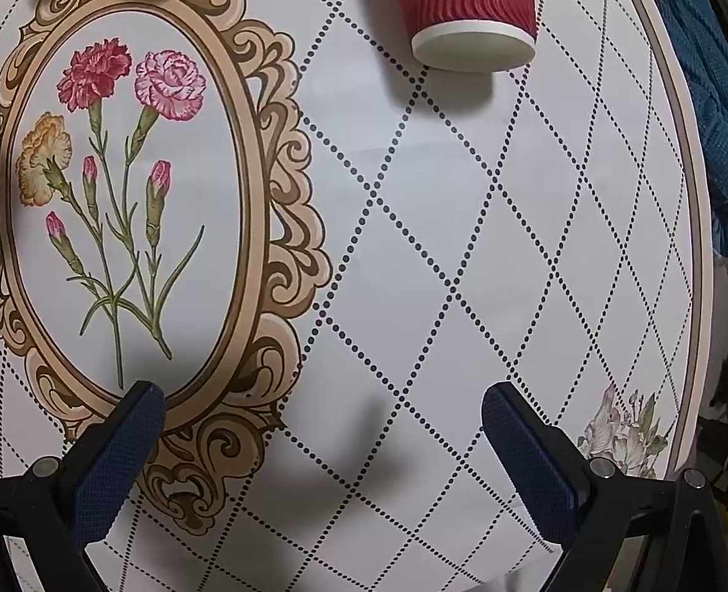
[INFO] the spot at pixel (62, 483) range from camera: 5.4cm
[INFO] the spot at pixel (66, 98) camera depth: 14.4cm
[INFO] measured depth of the spot at pixel (107, 376): 17.2cm
[INFO] line length the spot at pixel (62, 483) to the spot at pixel (191, 424): 13.6cm
[INFO] the spot at pixel (73, 52) z-depth: 14.0cm
